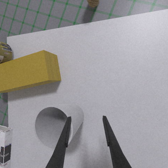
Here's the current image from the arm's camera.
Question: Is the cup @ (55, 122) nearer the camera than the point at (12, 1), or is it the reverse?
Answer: The cup @ (55, 122)

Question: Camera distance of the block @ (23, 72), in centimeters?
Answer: ~26.0cm

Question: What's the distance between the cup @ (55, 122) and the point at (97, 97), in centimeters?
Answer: ~10.0cm

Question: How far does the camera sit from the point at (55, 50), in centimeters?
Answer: ~29.1cm

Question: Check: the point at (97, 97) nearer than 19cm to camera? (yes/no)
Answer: No

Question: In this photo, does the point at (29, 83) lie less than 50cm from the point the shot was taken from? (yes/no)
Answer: Yes

